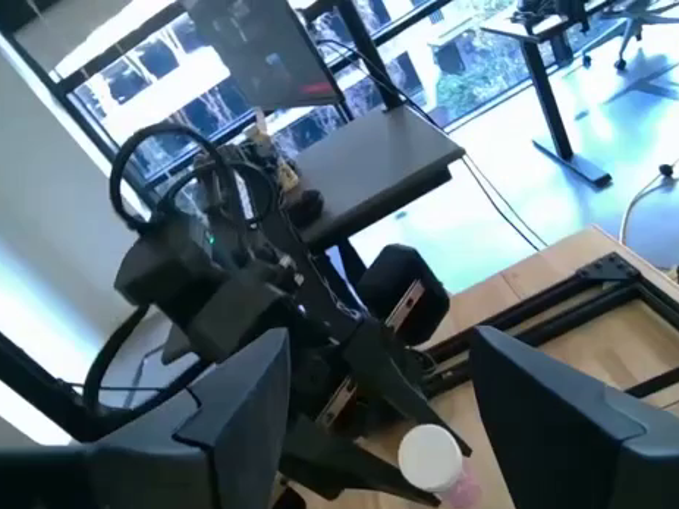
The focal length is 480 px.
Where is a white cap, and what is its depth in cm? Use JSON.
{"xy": [428, 452], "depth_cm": 19.9}
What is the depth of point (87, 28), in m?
2.963
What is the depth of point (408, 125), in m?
1.153
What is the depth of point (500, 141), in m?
3.161
